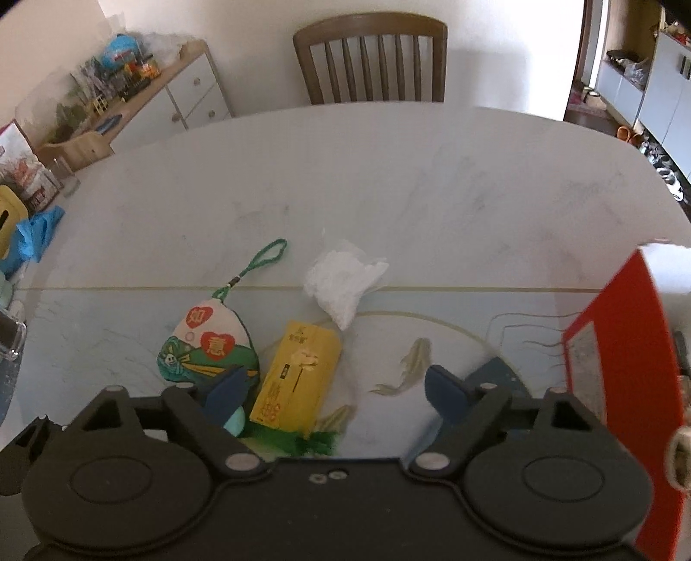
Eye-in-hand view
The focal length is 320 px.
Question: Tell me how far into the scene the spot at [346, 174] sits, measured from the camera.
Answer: 12.4 inches

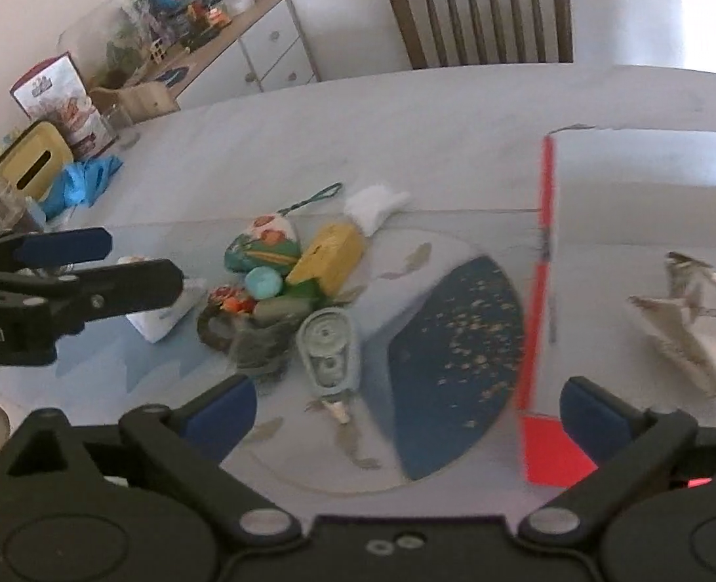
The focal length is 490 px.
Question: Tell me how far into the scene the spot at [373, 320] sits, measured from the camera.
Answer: 15.5 inches

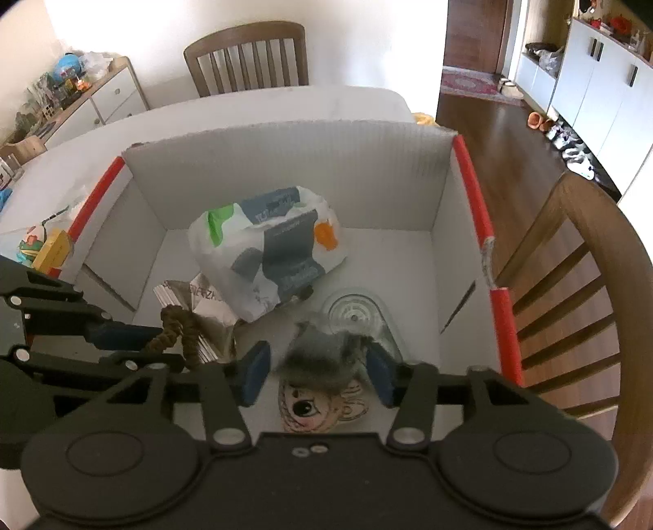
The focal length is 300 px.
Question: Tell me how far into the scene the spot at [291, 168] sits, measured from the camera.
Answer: 8.8 inches

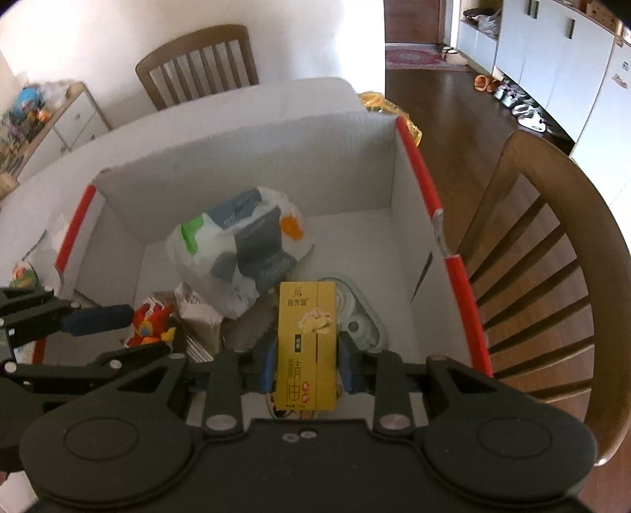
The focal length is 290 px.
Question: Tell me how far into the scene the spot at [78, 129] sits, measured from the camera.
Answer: 32.5 inches

